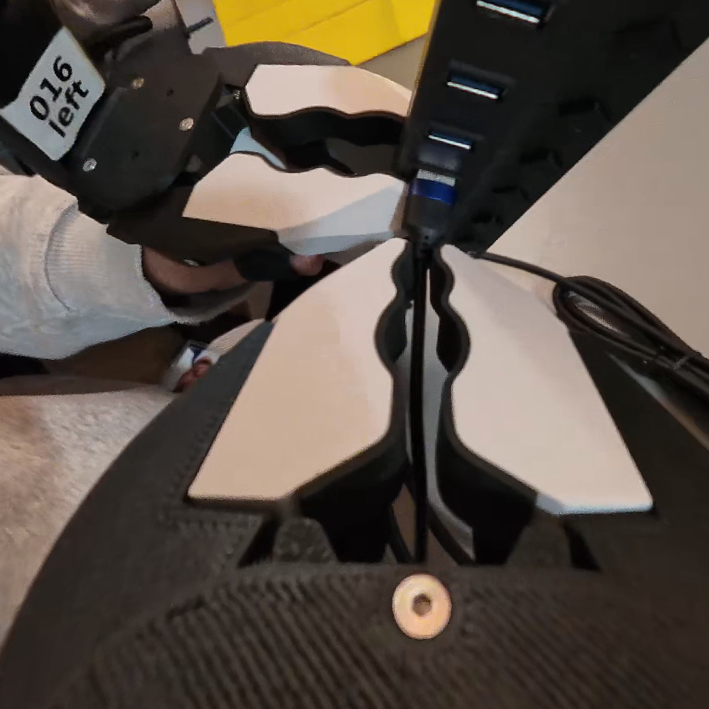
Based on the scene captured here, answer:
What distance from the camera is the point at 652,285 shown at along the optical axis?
0.690 ft

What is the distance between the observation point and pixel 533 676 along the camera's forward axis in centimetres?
4.9

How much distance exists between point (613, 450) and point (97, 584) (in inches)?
2.73

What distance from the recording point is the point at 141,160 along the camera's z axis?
179 mm

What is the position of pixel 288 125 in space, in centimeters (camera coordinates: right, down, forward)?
(-2.4, -8.5, 16.8)

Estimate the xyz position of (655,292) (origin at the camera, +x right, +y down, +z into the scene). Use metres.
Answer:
(0.144, -0.030, 0.208)

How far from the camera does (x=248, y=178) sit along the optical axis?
162mm

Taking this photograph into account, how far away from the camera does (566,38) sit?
0.240ft

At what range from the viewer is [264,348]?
9.5 centimetres

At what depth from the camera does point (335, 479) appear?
0.236 ft

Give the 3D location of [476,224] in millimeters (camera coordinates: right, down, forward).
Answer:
(41, -44, 150)

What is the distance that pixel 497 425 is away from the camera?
0.250ft

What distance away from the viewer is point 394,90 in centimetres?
15.2
